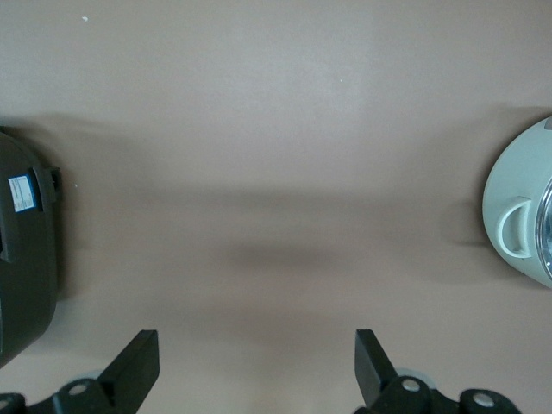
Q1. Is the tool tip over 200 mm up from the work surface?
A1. Yep

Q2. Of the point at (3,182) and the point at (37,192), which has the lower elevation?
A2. point at (37,192)

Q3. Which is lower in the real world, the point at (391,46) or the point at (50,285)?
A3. point at (391,46)

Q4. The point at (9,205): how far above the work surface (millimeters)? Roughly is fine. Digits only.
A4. 135

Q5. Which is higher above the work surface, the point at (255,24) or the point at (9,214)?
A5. point at (9,214)

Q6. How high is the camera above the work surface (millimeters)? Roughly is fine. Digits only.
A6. 509

